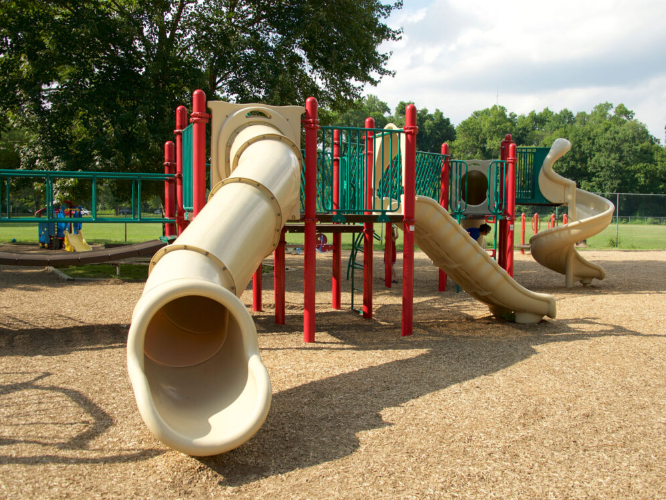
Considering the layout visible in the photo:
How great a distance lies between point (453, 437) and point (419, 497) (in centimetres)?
97

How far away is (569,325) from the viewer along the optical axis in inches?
335

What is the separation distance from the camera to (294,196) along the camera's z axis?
5992 mm

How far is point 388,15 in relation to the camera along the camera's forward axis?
57.8 ft

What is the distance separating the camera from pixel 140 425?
446 centimetres

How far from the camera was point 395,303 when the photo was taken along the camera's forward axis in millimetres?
10874

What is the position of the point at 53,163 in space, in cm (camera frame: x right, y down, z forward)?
(-685, -212, 1402)

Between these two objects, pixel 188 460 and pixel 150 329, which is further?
pixel 150 329

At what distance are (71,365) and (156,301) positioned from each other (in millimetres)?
3164

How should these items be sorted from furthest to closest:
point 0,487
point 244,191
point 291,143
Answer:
point 291,143 > point 244,191 > point 0,487

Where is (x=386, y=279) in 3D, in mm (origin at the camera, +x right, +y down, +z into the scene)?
(1242, 670, 12976)

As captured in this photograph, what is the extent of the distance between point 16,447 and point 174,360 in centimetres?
122

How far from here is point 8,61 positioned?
46.1 ft

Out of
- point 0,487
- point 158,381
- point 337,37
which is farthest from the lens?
point 337,37

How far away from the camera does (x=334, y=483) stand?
3476 millimetres

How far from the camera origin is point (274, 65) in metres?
14.1

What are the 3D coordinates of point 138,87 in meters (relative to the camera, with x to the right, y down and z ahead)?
(-4.87, -4.07, 14.27)

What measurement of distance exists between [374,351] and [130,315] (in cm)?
442

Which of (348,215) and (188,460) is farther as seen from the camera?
(348,215)

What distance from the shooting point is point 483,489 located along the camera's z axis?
11.2 ft

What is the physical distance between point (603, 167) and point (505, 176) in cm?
5614

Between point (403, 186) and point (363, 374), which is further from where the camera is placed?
point (403, 186)

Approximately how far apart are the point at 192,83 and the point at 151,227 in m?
31.8
